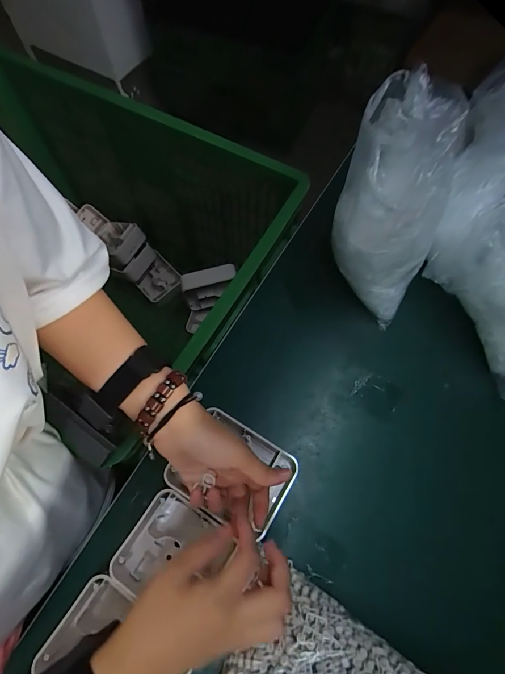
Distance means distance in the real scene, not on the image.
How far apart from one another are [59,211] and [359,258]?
32.1 cm

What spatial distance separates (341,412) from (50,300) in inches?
13.90

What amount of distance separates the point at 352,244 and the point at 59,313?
32.1cm

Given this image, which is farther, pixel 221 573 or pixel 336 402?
pixel 336 402

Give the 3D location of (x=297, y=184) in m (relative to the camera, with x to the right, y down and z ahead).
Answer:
(0.066, -0.222, 0.509)

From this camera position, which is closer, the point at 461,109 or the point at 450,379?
the point at 461,109

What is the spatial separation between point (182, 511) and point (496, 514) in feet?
1.242

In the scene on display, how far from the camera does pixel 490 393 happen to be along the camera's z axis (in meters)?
0.440

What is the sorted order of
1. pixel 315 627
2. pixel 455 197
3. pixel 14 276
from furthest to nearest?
pixel 455 197 > pixel 315 627 > pixel 14 276

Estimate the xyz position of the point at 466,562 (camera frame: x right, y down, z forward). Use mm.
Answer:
(258, 272, 420)

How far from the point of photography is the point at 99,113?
0.591 m

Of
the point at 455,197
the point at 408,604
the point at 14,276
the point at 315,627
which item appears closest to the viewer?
the point at 14,276

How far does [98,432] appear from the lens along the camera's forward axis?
27.5 cm

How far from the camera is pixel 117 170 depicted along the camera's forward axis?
691 millimetres

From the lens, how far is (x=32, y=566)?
315 millimetres

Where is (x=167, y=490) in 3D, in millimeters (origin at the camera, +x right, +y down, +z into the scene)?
(-93, 168, 382)

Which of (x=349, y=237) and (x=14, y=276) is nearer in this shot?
(x=14, y=276)

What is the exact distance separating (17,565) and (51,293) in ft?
0.779

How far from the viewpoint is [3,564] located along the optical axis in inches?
11.35

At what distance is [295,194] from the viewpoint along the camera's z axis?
1.625 ft

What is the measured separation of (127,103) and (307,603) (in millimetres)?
721

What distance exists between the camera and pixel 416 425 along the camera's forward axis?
451 mm

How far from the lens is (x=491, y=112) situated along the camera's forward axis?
20.24 inches
